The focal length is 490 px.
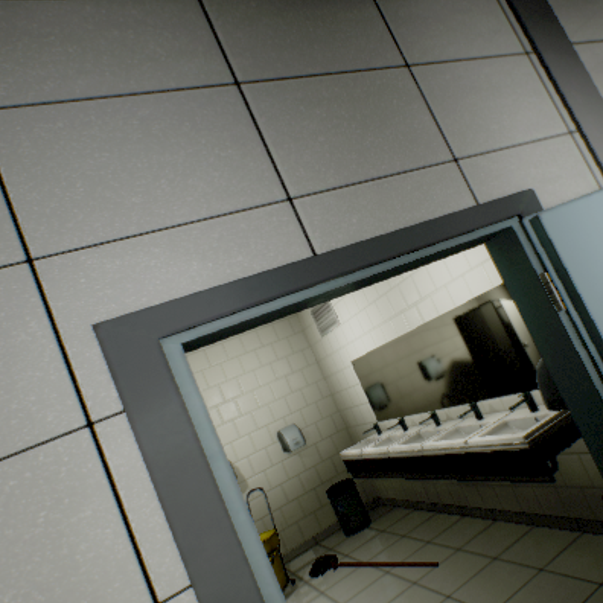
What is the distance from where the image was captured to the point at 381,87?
2059mm

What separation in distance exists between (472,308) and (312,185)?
238cm

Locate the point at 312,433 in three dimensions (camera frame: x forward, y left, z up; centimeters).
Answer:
(661, -18, -178)

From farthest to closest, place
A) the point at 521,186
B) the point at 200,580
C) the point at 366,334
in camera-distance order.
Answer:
1. the point at 366,334
2. the point at 521,186
3. the point at 200,580

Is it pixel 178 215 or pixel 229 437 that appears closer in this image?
pixel 178 215

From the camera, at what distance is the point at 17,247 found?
145cm

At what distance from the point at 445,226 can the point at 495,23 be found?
1342mm

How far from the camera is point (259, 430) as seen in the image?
6.43 meters

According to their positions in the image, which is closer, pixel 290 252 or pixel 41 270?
pixel 41 270

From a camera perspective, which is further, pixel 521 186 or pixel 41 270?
pixel 521 186

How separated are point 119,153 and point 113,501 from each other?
1.04 m

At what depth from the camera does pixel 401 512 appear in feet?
19.0

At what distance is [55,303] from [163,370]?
34cm

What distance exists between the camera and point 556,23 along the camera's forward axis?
258 cm

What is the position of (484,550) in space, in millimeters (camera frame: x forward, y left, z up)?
(3858, -1517, -2048)

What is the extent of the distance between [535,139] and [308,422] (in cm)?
511

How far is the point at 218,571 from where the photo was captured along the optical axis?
1.31 meters

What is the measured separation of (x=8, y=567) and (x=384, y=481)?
557cm

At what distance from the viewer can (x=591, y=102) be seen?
246 centimetres

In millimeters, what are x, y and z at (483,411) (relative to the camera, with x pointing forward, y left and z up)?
(4002, -1559, -941)

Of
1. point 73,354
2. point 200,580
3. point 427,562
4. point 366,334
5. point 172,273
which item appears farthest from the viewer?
point 366,334

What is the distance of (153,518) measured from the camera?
1333mm

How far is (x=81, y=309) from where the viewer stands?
56.8 inches
